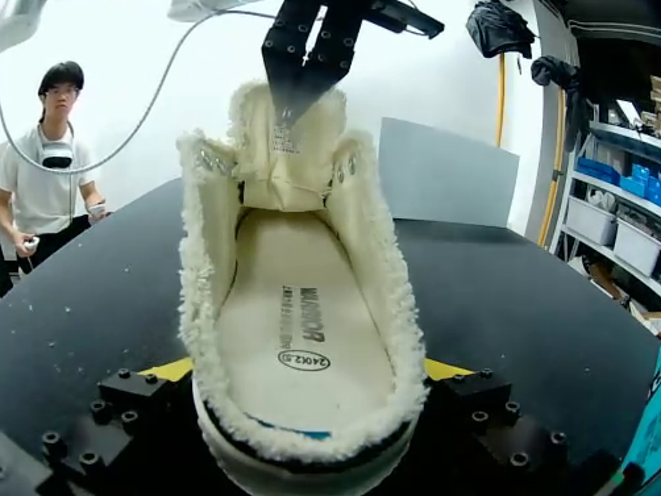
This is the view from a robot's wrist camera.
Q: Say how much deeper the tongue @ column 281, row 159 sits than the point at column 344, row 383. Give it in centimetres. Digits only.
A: 7.5
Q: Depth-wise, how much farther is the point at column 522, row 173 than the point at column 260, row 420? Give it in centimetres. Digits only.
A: 158.8
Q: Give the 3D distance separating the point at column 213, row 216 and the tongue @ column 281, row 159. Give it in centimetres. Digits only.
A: 6.5
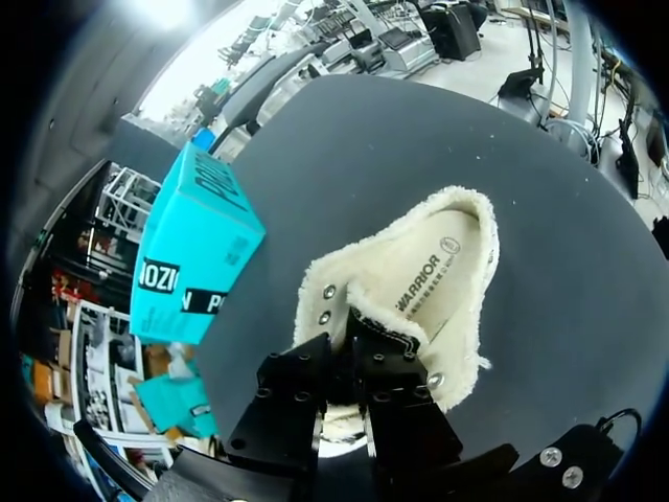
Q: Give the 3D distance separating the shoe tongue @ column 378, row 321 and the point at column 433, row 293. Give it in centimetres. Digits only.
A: 6.8
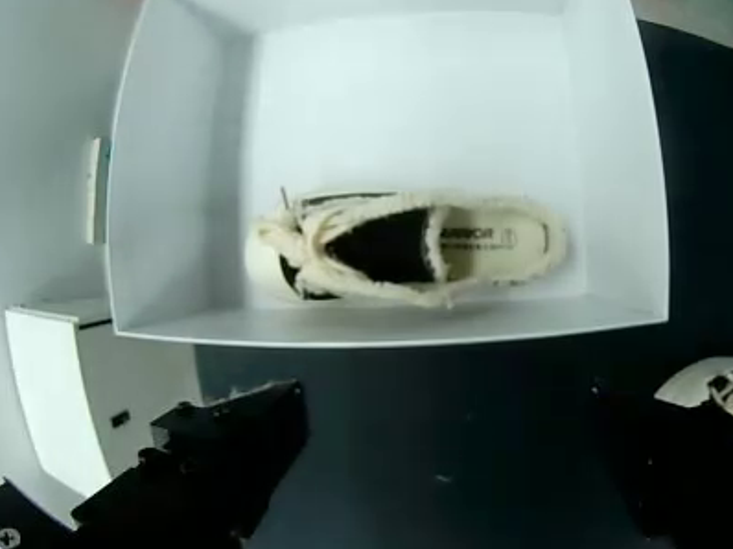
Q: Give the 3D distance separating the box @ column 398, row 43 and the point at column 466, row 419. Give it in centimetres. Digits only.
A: 36.7
